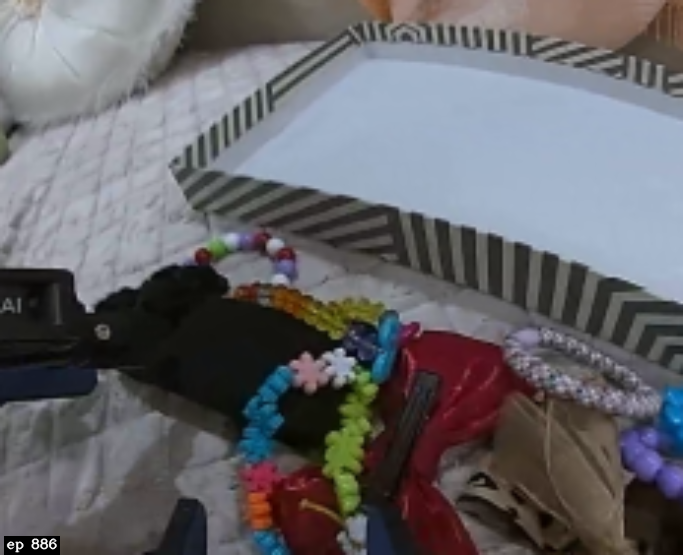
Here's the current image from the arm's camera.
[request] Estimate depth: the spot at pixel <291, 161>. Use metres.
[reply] The depth of the spot at pixel <291, 161> is 0.314 m.
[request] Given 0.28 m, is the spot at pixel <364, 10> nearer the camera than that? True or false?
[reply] False
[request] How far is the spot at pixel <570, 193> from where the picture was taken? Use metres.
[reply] The camera sees the spot at pixel <570, 193> at a depth of 0.245 m.
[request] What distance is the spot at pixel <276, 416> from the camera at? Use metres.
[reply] From the lens, the spot at pixel <276, 416> is about 0.154 m away.
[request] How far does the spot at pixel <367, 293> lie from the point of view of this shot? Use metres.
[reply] From where the picture was taken, the spot at pixel <367, 293> is about 0.225 m away.
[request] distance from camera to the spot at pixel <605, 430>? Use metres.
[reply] The distance from the camera to the spot at pixel <605, 430> is 0.130 m.
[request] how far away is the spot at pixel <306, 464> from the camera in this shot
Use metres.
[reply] The distance between the camera and the spot at pixel <306, 464> comes out to 0.166 m.
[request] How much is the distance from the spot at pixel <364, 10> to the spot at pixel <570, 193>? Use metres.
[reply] The spot at pixel <364, 10> and the spot at pixel <570, 193> are 0.368 m apart.
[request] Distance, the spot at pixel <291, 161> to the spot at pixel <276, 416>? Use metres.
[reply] The spot at pixel <276, 416> lies at a distance from the spot at pixel <291, 161> of about 0.199 m.
